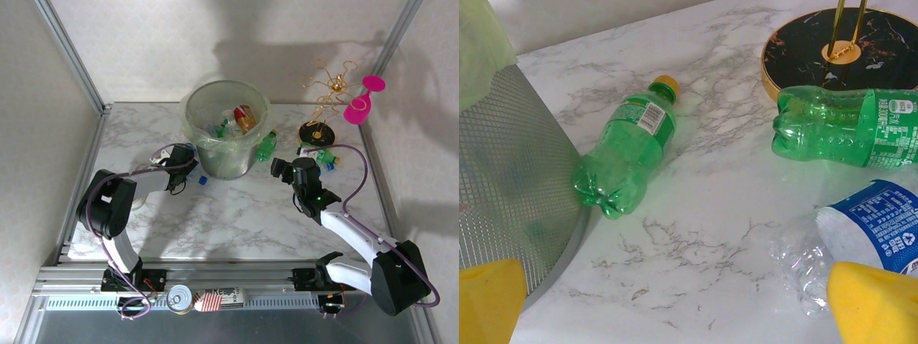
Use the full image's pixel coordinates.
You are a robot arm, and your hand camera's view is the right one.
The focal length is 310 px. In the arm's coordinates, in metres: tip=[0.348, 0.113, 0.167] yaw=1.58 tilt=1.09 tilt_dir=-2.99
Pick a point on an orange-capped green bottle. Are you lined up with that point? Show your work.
Orange-capped green bottle: at (631, 152)
Spot straight below the gripper: (733, 340)
Offset right in the picture: about -0.066 m
Offset up in the picture: about 0.133 m
Picture right, in the arm's axes = (cos(yaw), sin(yaw)) = (cos(1.58), sin(1.58)) = (-0.009, 1.000)
Picture up, in the arm's axes = (-sin(yaw), cos(yaw)) = (-1.000, -0.009)
Move = offset right * picture right + offset up * picture up = -0.066 * (-0.009, 1.000) + 0.133 * (-1.000, -0.009) = (-0.132, -0.067) m
Goal = tip + move = (0.348, 0.113) + (-0.132, -0.067) = (0.216, 0.046) m
Distance to move = sqrt((-0.132)^2 + (-0.067)^2) = 0.148 m
Lined up (within 0.02 m)? 0.148 >= 0.02, so no
